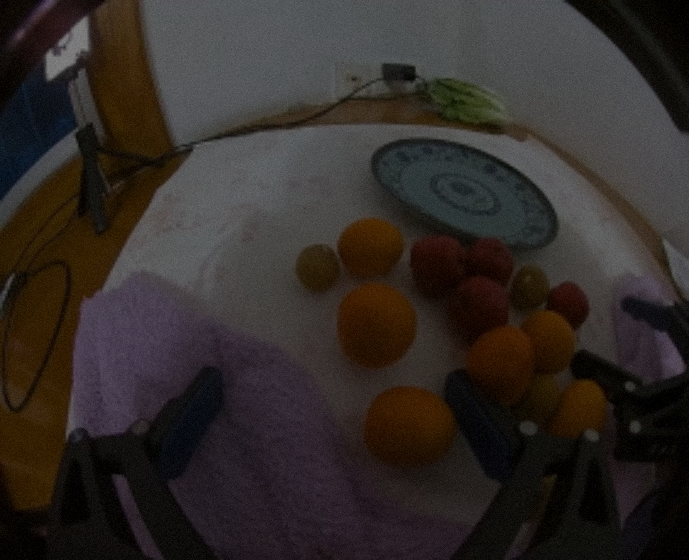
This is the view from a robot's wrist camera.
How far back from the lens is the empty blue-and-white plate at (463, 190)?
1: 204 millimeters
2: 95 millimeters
1
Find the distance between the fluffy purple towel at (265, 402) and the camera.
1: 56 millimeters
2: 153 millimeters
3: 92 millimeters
3
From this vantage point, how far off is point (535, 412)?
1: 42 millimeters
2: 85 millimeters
2
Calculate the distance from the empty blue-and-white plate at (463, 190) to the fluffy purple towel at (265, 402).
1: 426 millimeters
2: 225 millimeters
2
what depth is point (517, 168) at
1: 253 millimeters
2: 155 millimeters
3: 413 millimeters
1
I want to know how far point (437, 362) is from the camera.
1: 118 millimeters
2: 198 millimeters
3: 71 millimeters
1
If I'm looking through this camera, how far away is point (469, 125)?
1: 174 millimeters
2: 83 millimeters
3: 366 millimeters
3
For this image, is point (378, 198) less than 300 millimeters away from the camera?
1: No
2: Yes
2
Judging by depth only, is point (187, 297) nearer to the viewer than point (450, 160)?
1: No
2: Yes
2
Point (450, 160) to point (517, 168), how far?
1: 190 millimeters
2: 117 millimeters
2
